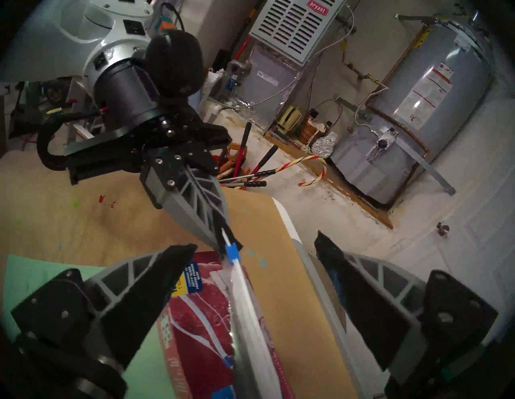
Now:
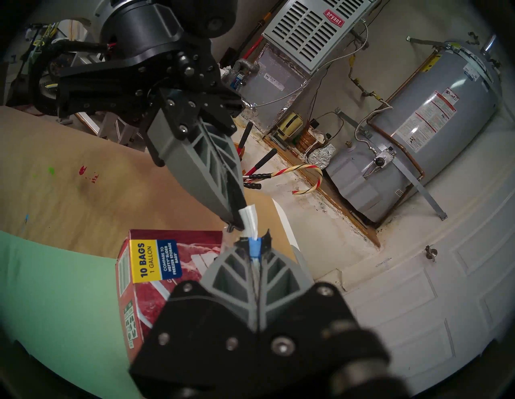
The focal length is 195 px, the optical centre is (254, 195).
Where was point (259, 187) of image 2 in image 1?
[264, 184]
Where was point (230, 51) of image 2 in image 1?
[221, 52]
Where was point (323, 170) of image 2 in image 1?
[328, 158]
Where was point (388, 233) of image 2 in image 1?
[400, 214]
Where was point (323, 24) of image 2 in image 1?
[307, 15]
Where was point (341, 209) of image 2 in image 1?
[349, 195]
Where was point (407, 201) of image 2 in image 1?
[415, 179]
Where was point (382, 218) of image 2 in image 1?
[392, 199]
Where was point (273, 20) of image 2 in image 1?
[258, 18]
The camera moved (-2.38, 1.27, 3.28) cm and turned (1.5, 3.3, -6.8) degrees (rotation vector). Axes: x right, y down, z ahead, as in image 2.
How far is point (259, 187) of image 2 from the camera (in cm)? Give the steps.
In image 1: (264, 184)
Lens distortion: small
With the camera's turn undone = (264, 184) rotated by (-1.5, -3.3, 6.8) degrees = (254, 190)
Disparity in x = 254 − 259 = -5 px, too small to triangulate
Depth ≈ 91.4 cm
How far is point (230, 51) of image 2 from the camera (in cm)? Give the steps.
In image 1: (221, 52)
Lens distortion: too large to triangulate
Depth ≈ 132.5 cm
